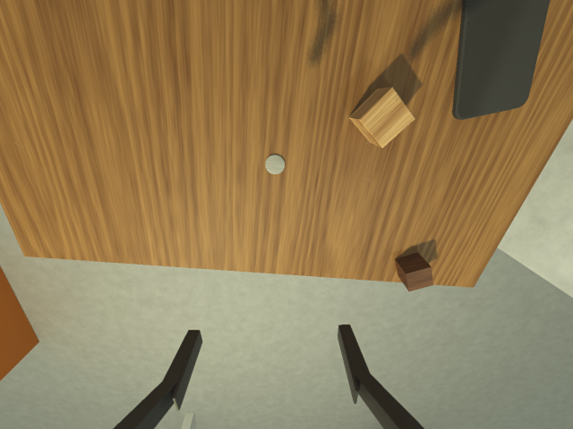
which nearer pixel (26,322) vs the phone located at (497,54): the phone located at (497,54)
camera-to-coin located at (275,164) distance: 10.7 inches
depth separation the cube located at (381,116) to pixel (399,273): 4.7 inches
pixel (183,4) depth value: 8.2 inches
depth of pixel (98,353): 62.9 inches
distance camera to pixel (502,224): 12.4 inches
